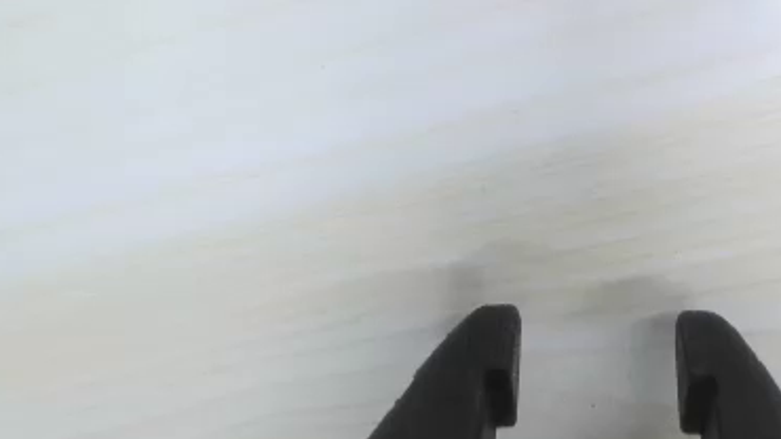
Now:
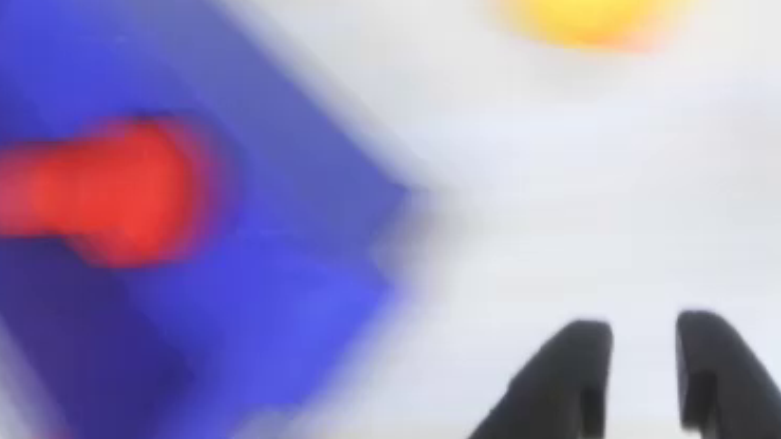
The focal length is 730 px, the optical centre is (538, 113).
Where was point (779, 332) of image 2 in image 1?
[248, 18]
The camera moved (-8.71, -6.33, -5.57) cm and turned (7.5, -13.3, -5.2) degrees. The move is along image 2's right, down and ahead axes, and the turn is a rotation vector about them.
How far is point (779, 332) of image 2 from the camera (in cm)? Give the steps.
In image 1: (248, 18)
Lens distortion: small
Without the rotation = (248, 18) rotated by (-7.5, 13.3, 5.2) degrees = (437, 100)
Shift in x = 437 - 779 = -342 px
Pixels from centre = 437 - 538 = -101 px
Depth = (focal length * move right - pixels from centre * move ahead) / shift = (730 * (-8.71) - (-101) * (-5.57)) / (-342) = (-6358.3 - 562.57) / (-342) = -6920.87 / (-342) = 20.2 cm
